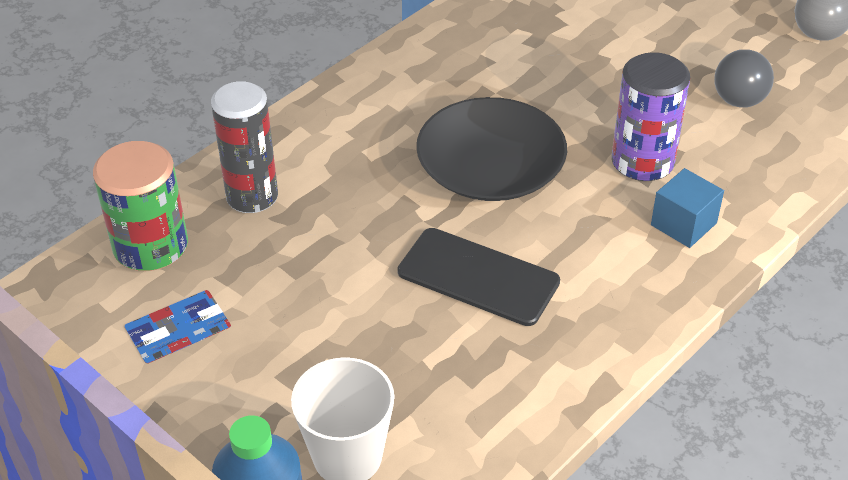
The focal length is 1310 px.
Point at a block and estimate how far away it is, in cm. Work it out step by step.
Location: (687, 207)
Endpoints: (670, 235), (703, 178)
Apparent size = sqrt((703 - 670)^2 + (235 - 178)^2) = 66 px
Real size: about 6.4 cm
Depth = focal length * real size / apparent size = 1310 * 6.4 / 66 = 127.0 cm
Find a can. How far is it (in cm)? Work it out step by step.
Location: (650, 116)
Endpoints: (642, 180), (659, 53)
Apparent size = sqrt((659 - 642)^2 + (180 - 53)^2) = 128 px
Real size: about 13.2 cm
Depth = focal length * real size / apparent size = 1310 * 13.2 / 128 = 135.1 cm
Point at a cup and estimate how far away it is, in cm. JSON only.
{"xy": [344, 412], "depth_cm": 112.7}
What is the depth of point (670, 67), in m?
1.293
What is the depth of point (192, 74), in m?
2.952
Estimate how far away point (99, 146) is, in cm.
278.7
